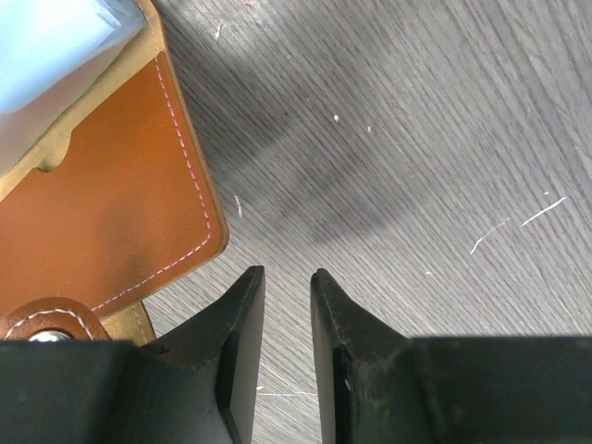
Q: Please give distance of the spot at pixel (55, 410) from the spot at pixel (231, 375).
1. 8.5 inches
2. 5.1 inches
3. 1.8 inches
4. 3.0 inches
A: 3.
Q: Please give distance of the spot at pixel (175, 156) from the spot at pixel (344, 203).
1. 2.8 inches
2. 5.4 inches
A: 1.
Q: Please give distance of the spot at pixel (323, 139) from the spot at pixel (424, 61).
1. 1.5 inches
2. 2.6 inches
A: 1.
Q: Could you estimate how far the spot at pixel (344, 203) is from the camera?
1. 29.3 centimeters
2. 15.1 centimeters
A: 2.
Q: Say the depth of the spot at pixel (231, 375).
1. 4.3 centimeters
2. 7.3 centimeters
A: 2.
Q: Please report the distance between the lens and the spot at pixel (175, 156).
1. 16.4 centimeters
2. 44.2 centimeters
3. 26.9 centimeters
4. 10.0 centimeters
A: 4.
